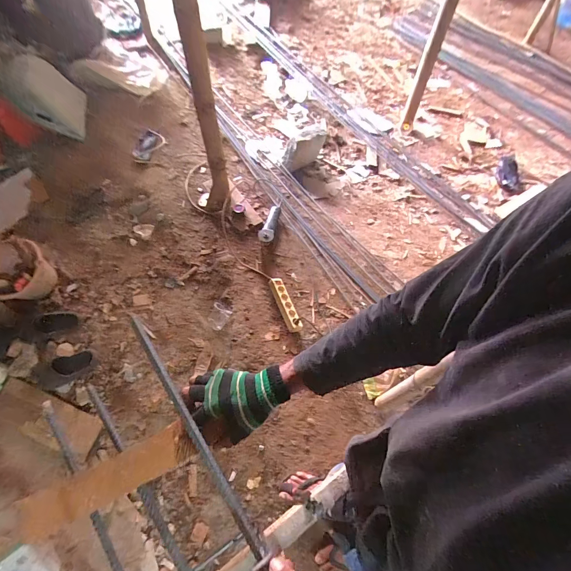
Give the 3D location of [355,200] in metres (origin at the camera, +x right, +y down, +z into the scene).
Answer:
(0.371, -0.453, 1.836)

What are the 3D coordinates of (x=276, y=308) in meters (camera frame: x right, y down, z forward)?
(-0.047, 0.110, 1.457)

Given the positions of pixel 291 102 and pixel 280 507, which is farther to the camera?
pixel 291 102

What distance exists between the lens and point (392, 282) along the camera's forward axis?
155.5 centimetres

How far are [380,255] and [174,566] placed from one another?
4.969 feet

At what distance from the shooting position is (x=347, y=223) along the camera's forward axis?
5.671 ft

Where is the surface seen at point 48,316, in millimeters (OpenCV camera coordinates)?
(-1041, 140, 1370)

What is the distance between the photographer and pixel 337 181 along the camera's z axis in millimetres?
1904

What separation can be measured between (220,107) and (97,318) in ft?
4.664

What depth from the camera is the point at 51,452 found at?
1.164 m

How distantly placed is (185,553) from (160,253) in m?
1.250

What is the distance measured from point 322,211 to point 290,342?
2.468 feet

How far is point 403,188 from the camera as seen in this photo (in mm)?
1917

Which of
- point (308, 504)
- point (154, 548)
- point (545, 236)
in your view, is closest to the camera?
point (545, 236)

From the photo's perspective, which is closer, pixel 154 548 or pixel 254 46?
pixel 154 548

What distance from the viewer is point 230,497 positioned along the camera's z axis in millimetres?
1136

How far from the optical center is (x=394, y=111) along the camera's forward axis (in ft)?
7.399

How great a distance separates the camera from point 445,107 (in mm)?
2312

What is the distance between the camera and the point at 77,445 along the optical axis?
1173 millimetres

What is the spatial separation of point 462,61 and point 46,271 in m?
2.727

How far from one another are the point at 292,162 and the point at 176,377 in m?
1.295

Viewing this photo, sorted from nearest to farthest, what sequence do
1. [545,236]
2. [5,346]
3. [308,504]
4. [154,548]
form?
[545,236], [308,504], [154,548], [5,346]

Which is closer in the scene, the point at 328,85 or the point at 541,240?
the point at 541,240
